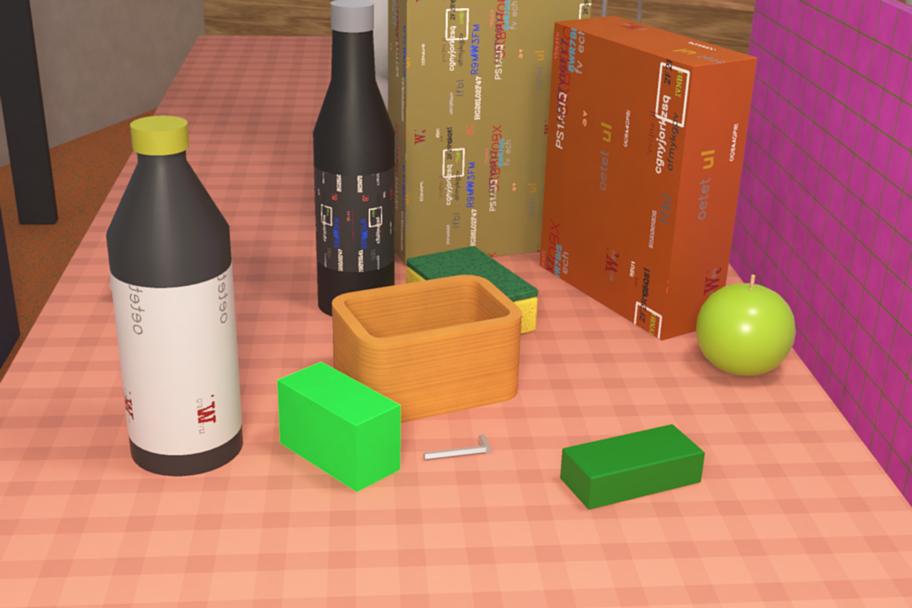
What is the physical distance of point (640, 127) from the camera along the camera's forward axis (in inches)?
32.17

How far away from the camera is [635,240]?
2.783 feet

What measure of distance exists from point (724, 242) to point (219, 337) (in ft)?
1.275

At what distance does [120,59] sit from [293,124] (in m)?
2.748

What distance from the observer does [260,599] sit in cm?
57.4

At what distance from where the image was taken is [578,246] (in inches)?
35.91

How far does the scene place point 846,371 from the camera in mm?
1477

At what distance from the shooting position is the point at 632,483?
655 millimetres

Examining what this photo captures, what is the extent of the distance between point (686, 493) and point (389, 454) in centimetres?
17.6

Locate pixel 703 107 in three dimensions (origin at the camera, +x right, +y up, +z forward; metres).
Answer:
(0.169, 0.134, 0.778)

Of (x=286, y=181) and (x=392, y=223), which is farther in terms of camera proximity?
(x=286, y=181)

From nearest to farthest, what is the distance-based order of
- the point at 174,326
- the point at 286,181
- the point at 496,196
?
the point at 174,326, the point at 496,196, the point at 286,181

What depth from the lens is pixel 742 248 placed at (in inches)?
73.87

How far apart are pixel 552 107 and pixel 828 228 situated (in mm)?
757

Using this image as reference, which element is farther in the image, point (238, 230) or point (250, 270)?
point (238, 230)

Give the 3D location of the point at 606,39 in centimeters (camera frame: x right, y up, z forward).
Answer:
(11.0, 19.3, 83.0)

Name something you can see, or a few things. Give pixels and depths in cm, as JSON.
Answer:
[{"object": "bottle", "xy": [174, 310], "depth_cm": 62.6}]

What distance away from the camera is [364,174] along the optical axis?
81.7cm
